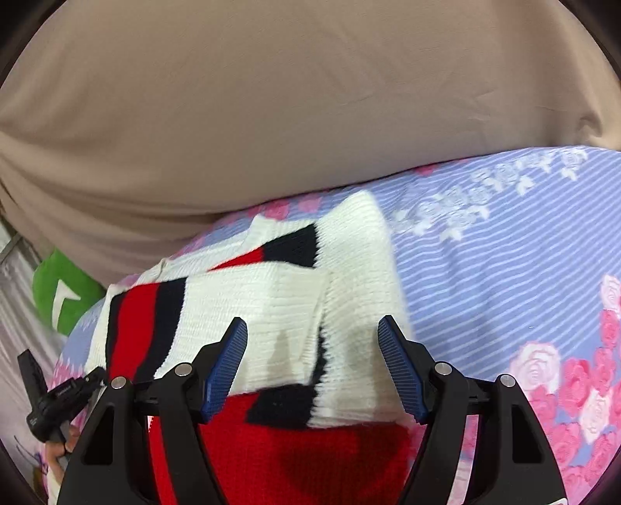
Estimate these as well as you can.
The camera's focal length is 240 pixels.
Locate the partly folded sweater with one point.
column 272, row 303
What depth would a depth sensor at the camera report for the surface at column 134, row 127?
Approximately 17.4cm
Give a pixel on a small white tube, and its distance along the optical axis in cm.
Can't see any small white tube
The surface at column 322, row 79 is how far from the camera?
Approximately 16.4cm
